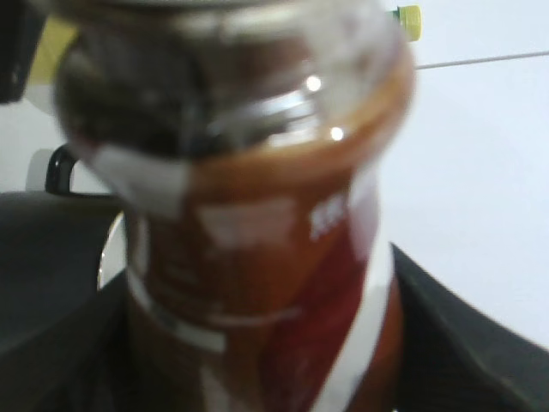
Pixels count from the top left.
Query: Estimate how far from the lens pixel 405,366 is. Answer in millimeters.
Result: Approximately 92 mm.
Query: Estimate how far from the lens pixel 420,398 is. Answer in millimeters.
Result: Approximately 86 mm.
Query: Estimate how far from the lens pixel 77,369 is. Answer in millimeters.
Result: Approximately 66 mm.
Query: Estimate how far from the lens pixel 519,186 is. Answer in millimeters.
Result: Approximately 304 mm.
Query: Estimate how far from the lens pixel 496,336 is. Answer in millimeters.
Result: Approximately 75 mm.
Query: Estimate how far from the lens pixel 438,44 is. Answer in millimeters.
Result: Approximately 321 mm.
